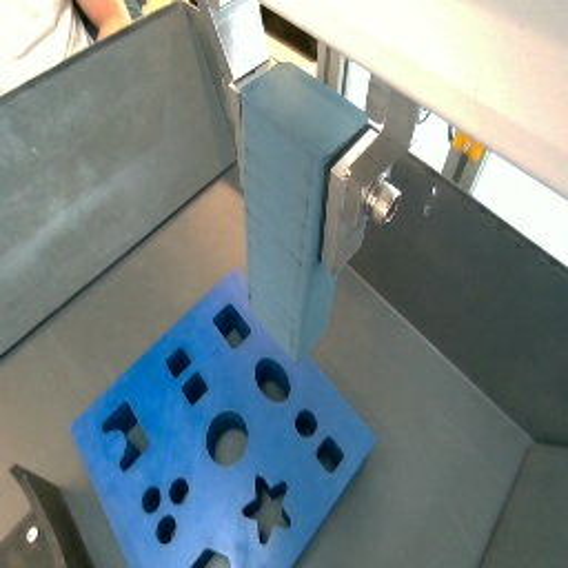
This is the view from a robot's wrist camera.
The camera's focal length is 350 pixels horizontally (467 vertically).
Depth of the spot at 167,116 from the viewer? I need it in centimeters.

54.2 cm from the camera.

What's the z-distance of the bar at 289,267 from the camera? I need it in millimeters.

Estimated at 144 mm.

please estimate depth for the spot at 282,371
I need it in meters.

0.391 m.

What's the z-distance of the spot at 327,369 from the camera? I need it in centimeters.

Roughly 43.3 cm from the viewpoint.

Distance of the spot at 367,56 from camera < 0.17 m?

yes

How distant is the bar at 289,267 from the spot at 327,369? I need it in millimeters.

Roughly 307 mm in a straight line.

